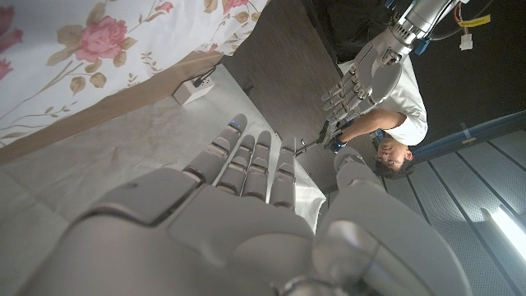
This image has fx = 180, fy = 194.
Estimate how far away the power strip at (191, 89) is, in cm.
64.5
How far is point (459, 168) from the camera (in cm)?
153.5
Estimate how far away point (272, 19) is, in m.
1.53
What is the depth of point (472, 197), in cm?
133.9
